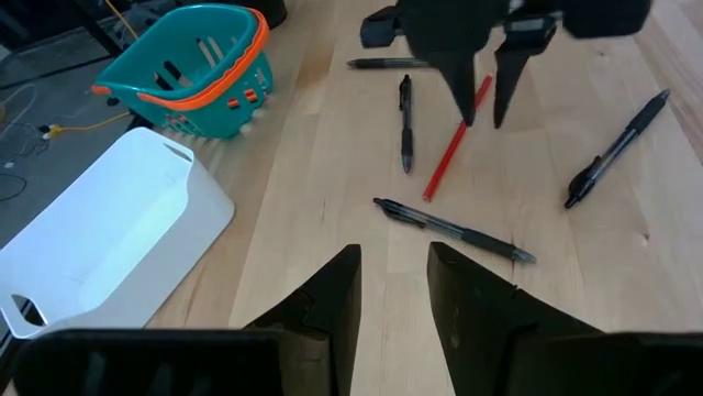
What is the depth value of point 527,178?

approx. 0.298 m

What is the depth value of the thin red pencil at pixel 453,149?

approx. 0.338 m

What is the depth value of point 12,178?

approx. 2.610 m

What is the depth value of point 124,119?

approx. 2.567 m

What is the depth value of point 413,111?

approx. 0.385 m

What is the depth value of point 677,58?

approx. 0.317 m

